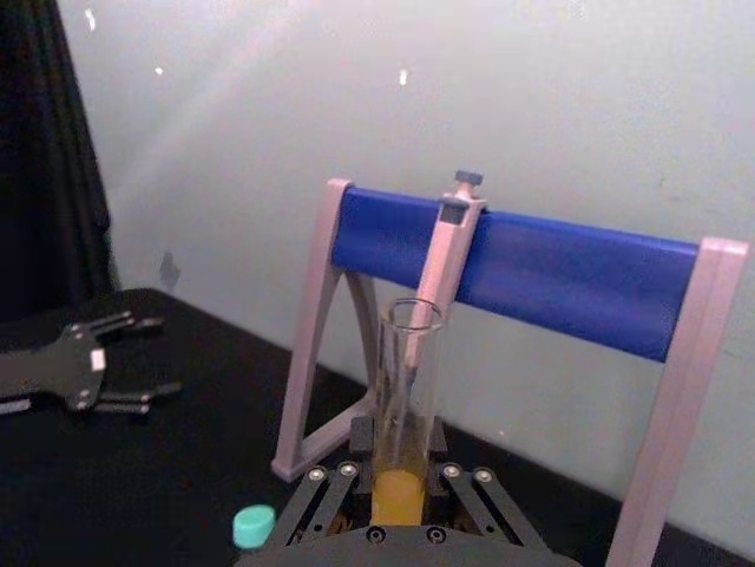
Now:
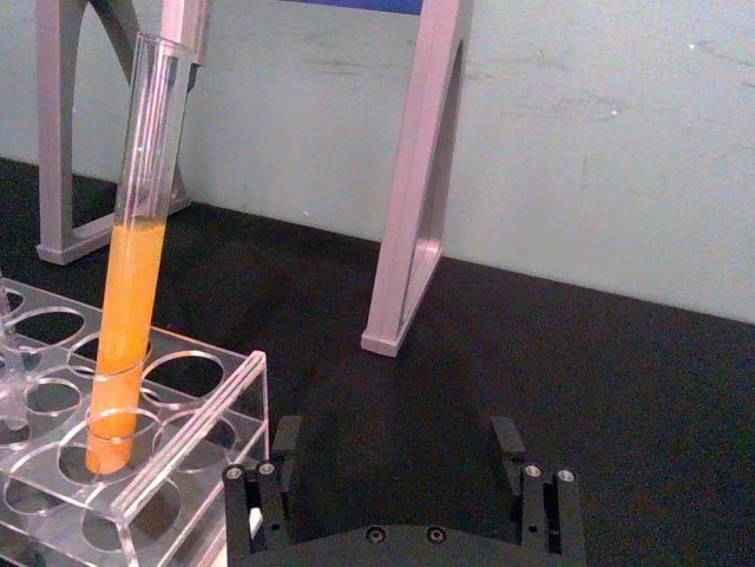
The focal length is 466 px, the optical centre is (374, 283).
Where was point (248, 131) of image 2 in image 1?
[452, 353]
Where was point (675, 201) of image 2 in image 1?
out of view
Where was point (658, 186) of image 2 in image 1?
out of view
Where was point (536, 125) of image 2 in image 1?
out of view
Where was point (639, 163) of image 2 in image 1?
out of view
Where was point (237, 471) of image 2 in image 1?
on the gripper
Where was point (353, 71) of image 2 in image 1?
hidden
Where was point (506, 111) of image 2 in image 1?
[749, 392]
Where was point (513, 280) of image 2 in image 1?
out of view
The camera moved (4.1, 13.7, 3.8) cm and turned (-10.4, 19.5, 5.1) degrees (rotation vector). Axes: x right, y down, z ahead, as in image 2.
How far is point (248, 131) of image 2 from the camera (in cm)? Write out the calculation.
Match in image 1: (452, 353)
Lens distortion: small
With the camera's turn undone = (452, 353) rotated by (10.4, -19.5, -5.1) degrees = (294, 267)
Shift in y = 267 − 131 = 136 px
Pixels from centre = 267 − 283 = -16 px
Depth = (focal length × move down − pixels from centre × move ahead) ÷ shift = (466 × 13.7 − (-16) × 3.8) ÷ 136 = (6384.2 − (-60.8)) ÷ 136 = 6445 ÷ 136 = 47.4 cm
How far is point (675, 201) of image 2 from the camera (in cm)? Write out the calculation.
Match in image 1: out of view, so can't triangulate
Estimated depth ≈ 38.4 cm
